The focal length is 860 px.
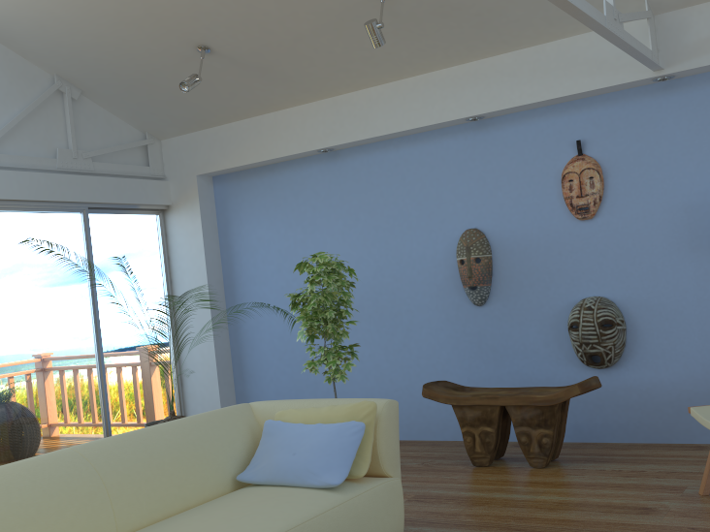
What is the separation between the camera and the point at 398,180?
6.27m

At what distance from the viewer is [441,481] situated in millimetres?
4936

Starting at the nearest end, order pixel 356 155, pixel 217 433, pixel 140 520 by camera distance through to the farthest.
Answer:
pixel 140 520 → pixel 217 433 → pixel 356 155

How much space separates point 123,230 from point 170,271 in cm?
58

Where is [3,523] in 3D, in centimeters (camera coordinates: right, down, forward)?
(-117, 86, 278)

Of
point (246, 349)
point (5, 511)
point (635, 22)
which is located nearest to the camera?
point (5, 511)

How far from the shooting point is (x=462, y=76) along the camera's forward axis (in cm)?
577

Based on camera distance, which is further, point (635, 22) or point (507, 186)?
point (507, 186)

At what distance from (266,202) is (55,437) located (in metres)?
2.41

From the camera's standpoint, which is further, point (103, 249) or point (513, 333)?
point (103, 249)

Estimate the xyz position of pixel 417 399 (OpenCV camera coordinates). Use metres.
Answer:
(0.45, 0.97, 6.24)

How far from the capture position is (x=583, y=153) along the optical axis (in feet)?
18.3

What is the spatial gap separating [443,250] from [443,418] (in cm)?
119

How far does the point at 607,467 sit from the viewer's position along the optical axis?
490 centimetres

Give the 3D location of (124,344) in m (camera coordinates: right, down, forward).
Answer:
(-1.82, 0.62, 6.68)

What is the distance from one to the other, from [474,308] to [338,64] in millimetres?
1918

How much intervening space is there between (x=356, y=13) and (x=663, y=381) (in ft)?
9.67

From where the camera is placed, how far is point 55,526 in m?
2.93

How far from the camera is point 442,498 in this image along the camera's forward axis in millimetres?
4544

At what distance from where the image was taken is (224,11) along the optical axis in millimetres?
5408

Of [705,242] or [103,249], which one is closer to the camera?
[705,242]

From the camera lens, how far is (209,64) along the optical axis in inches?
236

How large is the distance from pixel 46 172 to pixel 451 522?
3917 mm
